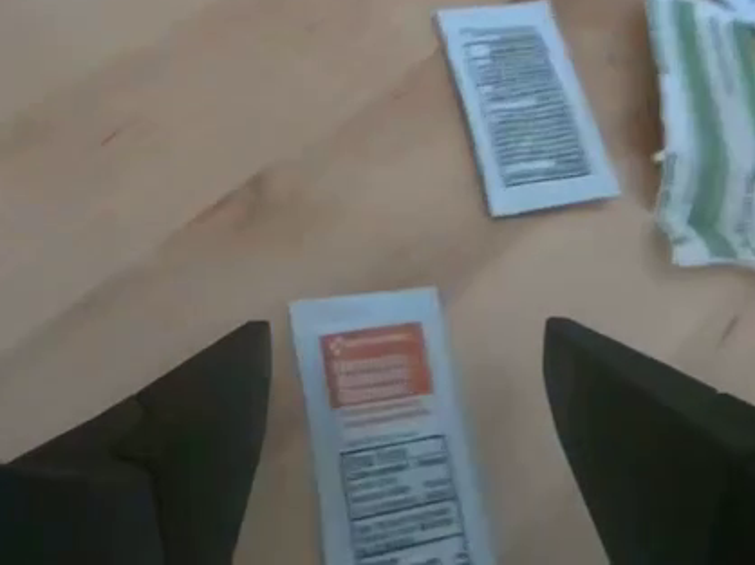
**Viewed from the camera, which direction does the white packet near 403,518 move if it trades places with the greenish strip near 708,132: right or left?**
right

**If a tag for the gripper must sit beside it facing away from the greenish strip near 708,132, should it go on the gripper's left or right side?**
left

